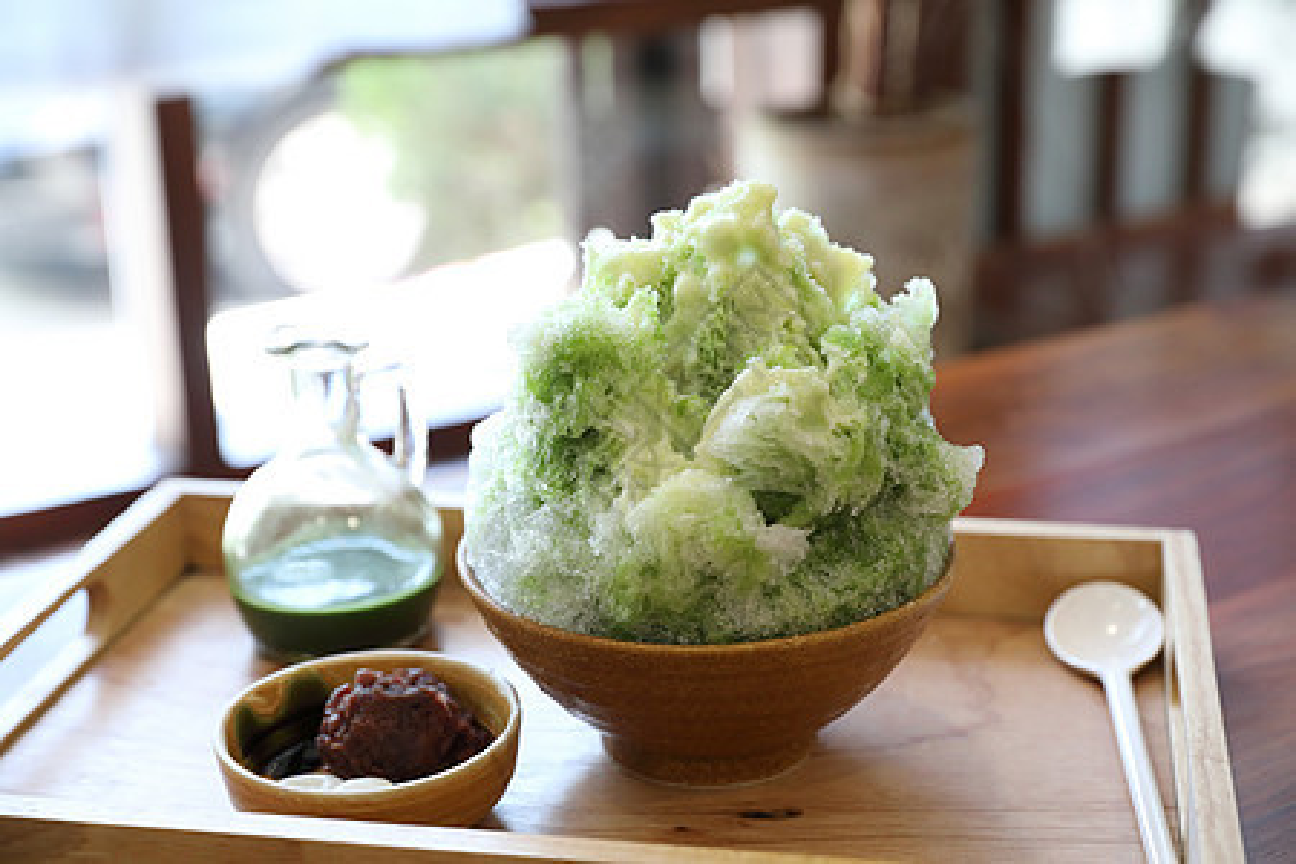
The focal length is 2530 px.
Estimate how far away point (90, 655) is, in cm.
91.6
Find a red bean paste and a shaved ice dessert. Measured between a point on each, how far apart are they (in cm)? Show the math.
Red bean paste: at (396, 727), depth: about 77.5 cm
Shaved ice dessert: at (718, 436), depth: about 75.2 cm
Offset across the image: about 13.2 cm
Depth offset = 77.5 - 75.2 = 2.3 cm
Total distance = sqrt(offset across the image^2 + depth offset^2) = sqrt(13.2^2 + 2.3^2) = 13.4 cm
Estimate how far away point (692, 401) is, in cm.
76.7
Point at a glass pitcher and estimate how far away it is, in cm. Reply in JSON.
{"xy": [332, 522], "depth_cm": 91.3}
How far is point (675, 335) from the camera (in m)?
0.78
